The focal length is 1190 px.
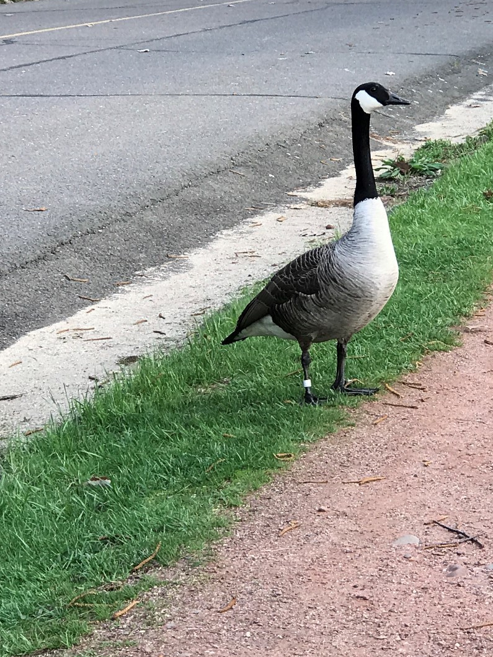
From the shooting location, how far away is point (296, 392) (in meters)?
5.17

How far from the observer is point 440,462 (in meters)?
4.39

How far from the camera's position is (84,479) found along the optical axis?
4500 mm

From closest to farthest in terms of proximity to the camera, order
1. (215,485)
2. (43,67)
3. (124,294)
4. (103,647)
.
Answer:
(103,647) → (215,485) → (124,294) → (43,67)

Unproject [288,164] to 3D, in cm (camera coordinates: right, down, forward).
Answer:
(33, -130, 937)

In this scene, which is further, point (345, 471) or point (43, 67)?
point (43, 67)

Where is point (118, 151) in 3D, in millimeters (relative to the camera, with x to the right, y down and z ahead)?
(-1005, -1396, 9369)

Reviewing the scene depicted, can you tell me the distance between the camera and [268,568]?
3.75 m

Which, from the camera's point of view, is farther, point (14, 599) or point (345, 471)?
point (345, 471)

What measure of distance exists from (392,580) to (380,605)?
0.14 meters

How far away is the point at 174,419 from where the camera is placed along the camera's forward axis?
193 inches

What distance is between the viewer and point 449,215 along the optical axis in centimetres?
749

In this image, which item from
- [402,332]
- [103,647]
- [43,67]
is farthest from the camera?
[43,67]

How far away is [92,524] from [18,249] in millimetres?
3376

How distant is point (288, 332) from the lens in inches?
190

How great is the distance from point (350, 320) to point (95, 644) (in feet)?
5.71

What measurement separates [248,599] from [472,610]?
0.66 m

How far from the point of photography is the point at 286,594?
3.59 meters

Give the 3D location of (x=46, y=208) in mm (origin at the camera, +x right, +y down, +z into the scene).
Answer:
(-1325, -797, 7926)

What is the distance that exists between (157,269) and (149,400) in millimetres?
2210

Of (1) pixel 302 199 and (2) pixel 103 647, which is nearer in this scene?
(2) pixel 103 647

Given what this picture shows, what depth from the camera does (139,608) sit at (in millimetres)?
3626

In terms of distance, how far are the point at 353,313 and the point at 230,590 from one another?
139cm
